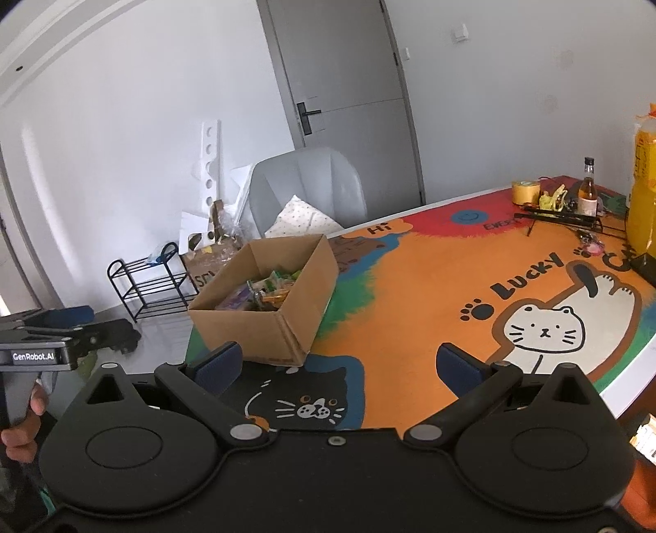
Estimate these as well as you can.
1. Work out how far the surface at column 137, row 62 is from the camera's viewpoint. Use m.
1.429
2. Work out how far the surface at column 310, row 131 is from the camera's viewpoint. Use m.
1.942
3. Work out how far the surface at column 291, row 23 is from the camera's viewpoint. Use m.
1.556
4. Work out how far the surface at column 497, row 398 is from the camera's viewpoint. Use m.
0.068
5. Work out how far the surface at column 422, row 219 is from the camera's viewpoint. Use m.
0.720
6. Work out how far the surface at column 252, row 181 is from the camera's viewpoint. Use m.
1.212
